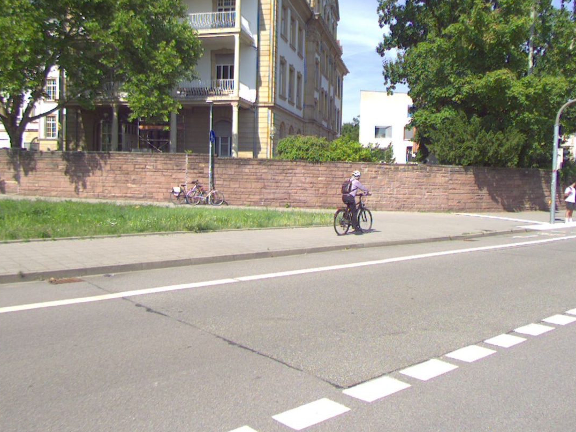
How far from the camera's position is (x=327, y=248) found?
12.4 m

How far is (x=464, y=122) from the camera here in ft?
89.7

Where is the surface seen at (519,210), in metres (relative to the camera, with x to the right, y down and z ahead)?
(12.52, -0.31, 29.30)

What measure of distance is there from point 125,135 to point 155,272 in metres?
30.1

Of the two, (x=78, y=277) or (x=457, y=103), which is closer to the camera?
(x=78, y=277)

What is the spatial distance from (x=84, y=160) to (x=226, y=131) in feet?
45.3

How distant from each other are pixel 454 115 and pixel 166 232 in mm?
18744

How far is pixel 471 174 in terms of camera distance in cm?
2745

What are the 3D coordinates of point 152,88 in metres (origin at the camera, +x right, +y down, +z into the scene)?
(-6.76, -6.10, 25.93)

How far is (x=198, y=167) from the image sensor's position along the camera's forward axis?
24.7m

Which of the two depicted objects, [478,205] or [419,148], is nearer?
[478,205]

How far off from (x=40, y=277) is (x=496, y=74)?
2223cm

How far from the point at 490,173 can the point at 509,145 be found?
2.30m

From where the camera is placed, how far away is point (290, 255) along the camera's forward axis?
36.8ft

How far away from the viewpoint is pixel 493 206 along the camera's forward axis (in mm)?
28312

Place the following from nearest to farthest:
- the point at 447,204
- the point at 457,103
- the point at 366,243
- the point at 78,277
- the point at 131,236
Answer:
the point at 78,277 < the point at 131,236 < the point at 366,243 < the point at 447,204 < the point at 457,103

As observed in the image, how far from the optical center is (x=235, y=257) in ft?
34.8

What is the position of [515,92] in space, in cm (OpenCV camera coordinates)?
(1066, -560, 2510)

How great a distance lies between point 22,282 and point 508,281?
7.56 m

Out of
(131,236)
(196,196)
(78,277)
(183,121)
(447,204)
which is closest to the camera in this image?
(78,277)

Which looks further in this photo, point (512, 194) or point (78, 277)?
point (512, 194)

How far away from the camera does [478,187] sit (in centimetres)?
2773

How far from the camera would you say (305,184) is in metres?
24.9
